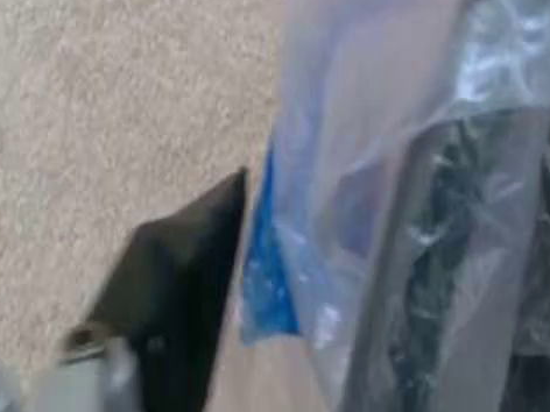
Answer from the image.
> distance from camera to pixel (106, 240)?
0.324 m
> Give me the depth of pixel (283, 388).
0.309 m
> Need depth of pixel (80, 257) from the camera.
0.326 m
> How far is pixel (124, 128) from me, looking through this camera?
0.321 m
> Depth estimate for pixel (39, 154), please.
0.328 m
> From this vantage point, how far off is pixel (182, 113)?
0.316 m
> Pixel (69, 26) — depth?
0.324 m
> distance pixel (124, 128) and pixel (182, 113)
0.032 m
